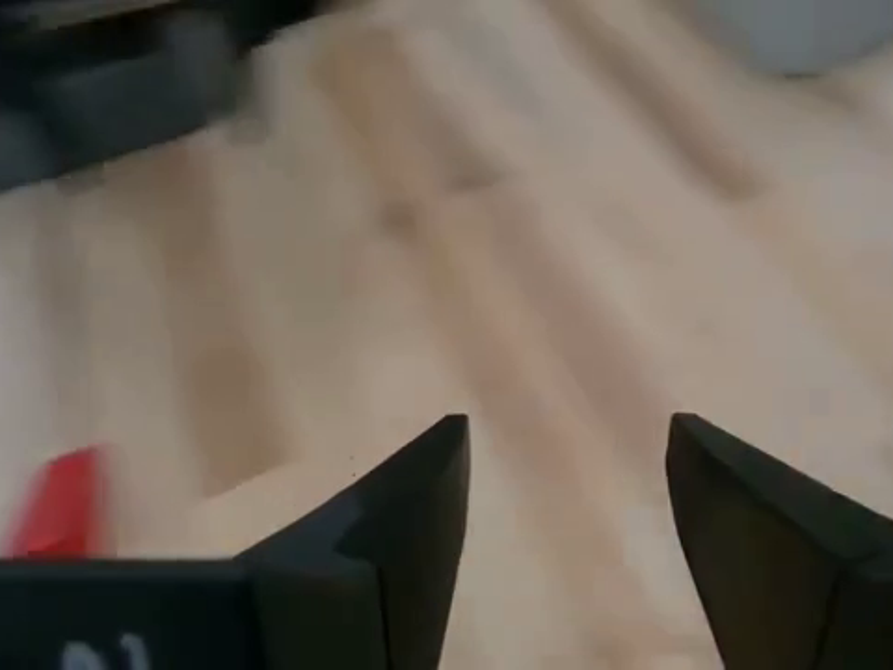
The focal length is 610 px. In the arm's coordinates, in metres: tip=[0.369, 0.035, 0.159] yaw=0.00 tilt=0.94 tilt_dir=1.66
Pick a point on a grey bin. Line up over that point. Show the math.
Grey bin: pixel (795, 36)
Where the gripper would land: (584, 603)
Gap right in the image ≈ 0.148 m
Gap up in the image ≈ 0.317 m
Image right, in the arm's axes = (cos(yaw), sin(yaw)) = (cos(0.00), sin(0.00)) = (1.000, 0.000)
Image up, in the arm's axes = (-sin(yaw), cos(yaw)) = (0.000, 1.000)
Move = gap right × image right + gap up × image up = 0.148 × (1.000, 0.000) + 0.317 × (0.000, 1.000) = (0.148, 0.317) m
Target = tip + move = (0.369, 0.035) + (0.148, 0.317) = (0.517, 0.352) m
Distance to move = √(0.148² + 0.317²) = 0.350 m
Lined up before moving (within 0.02 m)? 0.350 ≥ 0.02, so no
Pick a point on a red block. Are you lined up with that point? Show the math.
Red block: pixel (60, 531)
Where the gripper would land: (584, 603)
Gap right in the image ≈ -0.227 m
Gap up in the image ≈ 0.027 m
Image right, in the arm's axes = (cos(yaw), sin(yaw)) = (cos(0.00), sin(0.00)) = (1.000, 0.000)
Image up, in the arm's axes = (-sin(yaw), cos(yaw)) = (0.000, 1.000)
Move = gap right × image right + gap up × image up = -0.227 × (1.000, 0.000) + 0.027 × (0.000, 1.000) = (-0.227, 0.027) m
Target = tip + move = (0.369, 0.035) + (-0.227, 0.027) = (0.142, 0.062) m
Distance to move = √((-0.227)² + 0.027²) = 0.229 m
Lined up (within 0.02 m)? 0.229 ≥ 0.02, so no
